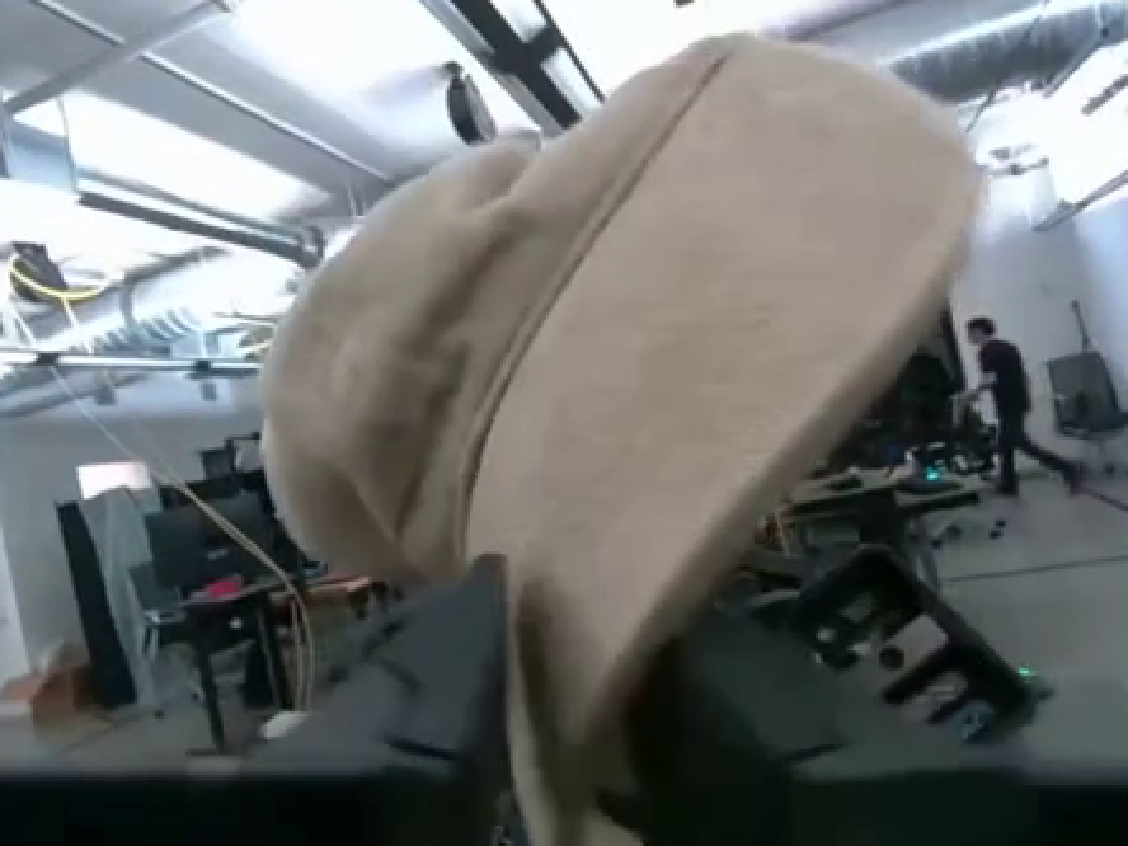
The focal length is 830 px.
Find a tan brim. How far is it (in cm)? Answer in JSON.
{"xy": [750, 303], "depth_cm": 9.2}
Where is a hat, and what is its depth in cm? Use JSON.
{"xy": [608, 323], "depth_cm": 10.0}
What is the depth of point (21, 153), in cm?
334.5
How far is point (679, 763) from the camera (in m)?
0.076
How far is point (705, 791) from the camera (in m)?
0.071
